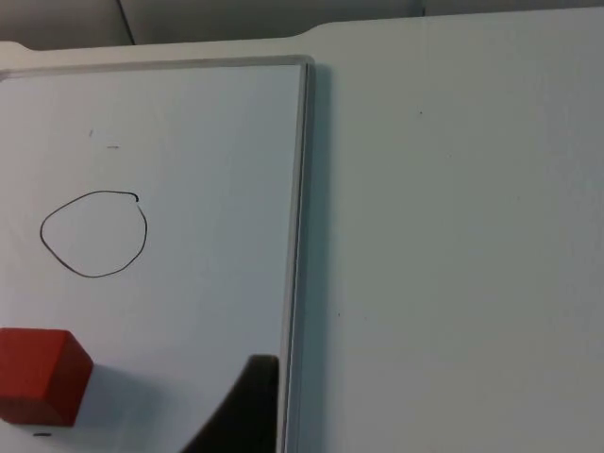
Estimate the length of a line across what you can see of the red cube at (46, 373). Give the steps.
Real span ≈ 6.6 cm
Endpoints: (46, 329), (46, 424)
Span in the image = 424 - 329 = 95 px
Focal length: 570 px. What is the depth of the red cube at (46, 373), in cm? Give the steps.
Depth = focal length · real span / span in the image = 570 · 6.6 / 95 = 39.6 cm
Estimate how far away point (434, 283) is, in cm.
45.4
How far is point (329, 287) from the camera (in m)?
0.46
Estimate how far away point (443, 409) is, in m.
0.39
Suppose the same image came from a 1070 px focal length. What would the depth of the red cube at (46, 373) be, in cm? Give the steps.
Depth = focal length · real span / span in the image = 1070 · 6.6 / 95 = 74.3 cm
